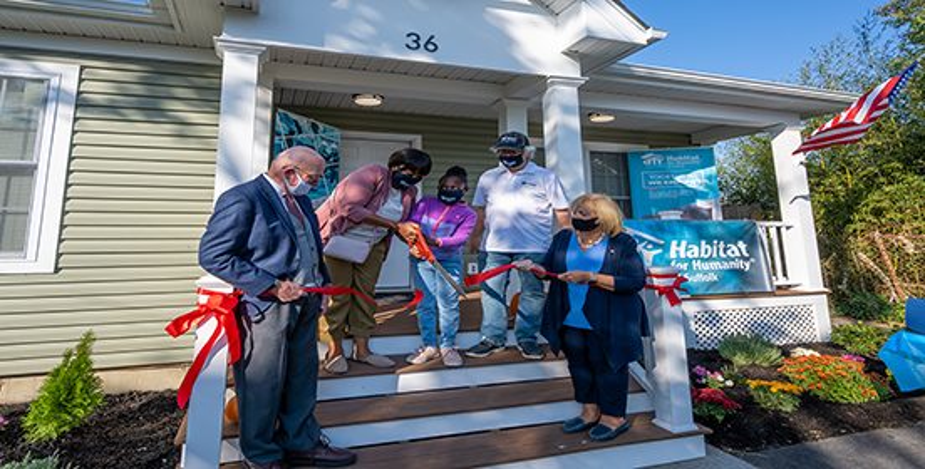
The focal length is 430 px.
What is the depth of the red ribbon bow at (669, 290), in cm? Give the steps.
Edge pixels: (644, 288), (685, 288)
Actual size: about 27.1 cm
Size in the image = 685 - 644 = 41 px
Depth = focal length * actual size / size in the image = 430 * 27.1 / 41 = 284.2 cm
